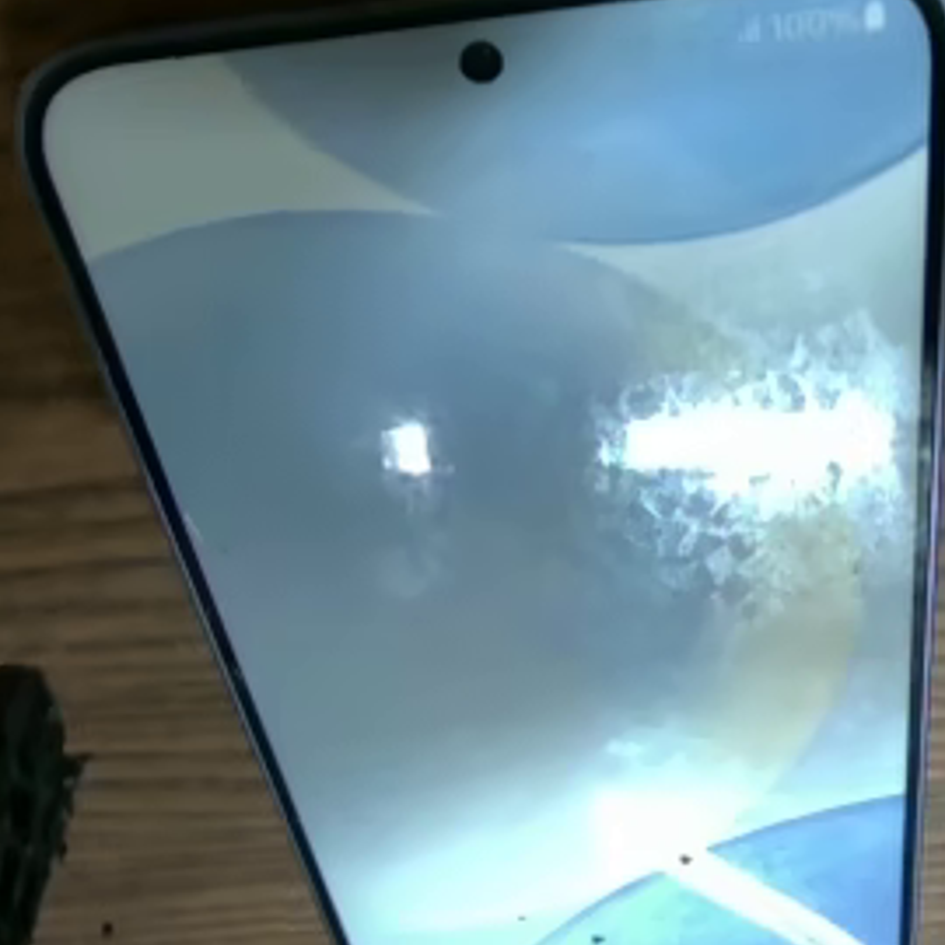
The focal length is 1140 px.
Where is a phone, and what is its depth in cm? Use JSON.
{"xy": [502, 239], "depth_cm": 9.6}
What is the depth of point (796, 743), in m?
0.131
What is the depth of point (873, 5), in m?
0.088
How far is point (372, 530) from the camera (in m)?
0.110
